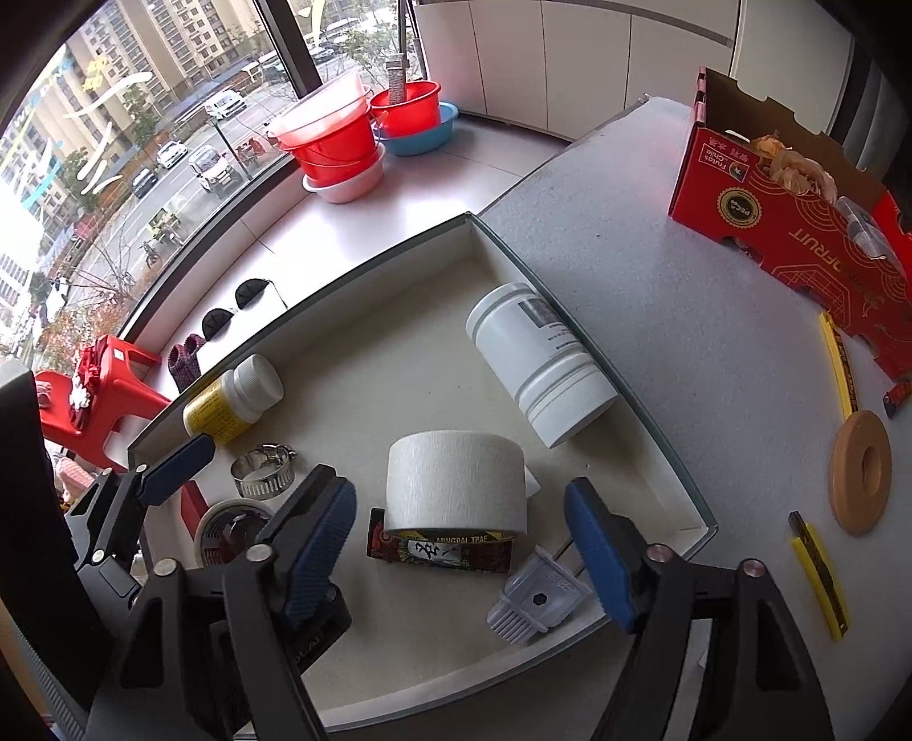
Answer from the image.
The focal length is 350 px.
In reality, the white jar near x=546, y=369 is 1.5 inches wide.
From where the picture was taken, the white tape roll near x=448, y=479 is about 4.4 inches away.
Measured point to point, the white jar near x=546, y=369 and the white tape roll near x=448, y=479 are 2.3 inches apart.
Of the red box near x=723, y=196 and the white jar near x=546, y=369, the more remote from the camera is the red box.
